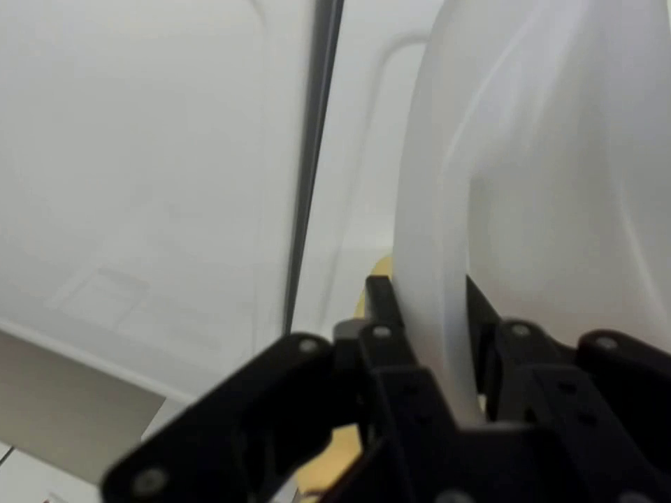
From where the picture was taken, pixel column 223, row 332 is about 62.8 cm away.
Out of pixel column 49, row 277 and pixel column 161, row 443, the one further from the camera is pixel column 49, row 277.
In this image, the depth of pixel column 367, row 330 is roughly 12.9 cm.
